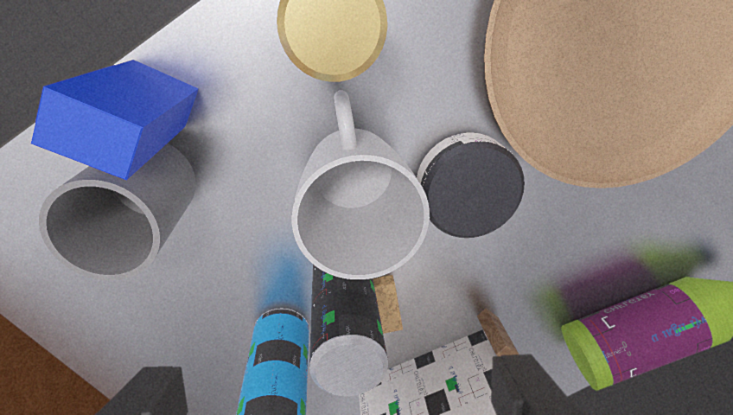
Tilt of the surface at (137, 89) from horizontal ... 90°
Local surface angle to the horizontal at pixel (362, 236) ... 85°
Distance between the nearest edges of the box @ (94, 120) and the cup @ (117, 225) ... 0.7 inches
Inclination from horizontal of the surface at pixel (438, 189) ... 0°
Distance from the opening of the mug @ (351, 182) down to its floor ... 3.7 inches
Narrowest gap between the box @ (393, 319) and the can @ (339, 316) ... 0.2 inches
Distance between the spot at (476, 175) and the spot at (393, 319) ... 6.5 inches
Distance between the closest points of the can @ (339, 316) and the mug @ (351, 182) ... 0.9 inches
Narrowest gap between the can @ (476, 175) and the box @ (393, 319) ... 2.7 inches
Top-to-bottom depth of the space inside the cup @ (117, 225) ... 3.6 inches
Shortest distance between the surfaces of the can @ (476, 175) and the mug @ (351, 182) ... 0.6 inches
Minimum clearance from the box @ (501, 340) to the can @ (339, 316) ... 4.9 inches
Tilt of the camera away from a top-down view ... 25°
